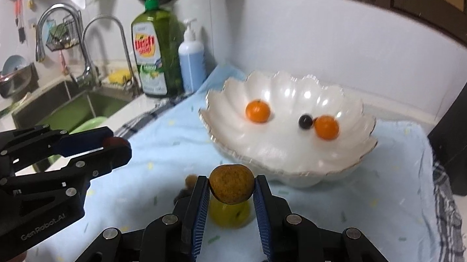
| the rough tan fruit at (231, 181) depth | 10.9 centimeters |
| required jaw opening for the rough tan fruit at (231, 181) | 2.5 centimeters |
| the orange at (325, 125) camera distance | 31.7 centimeters |
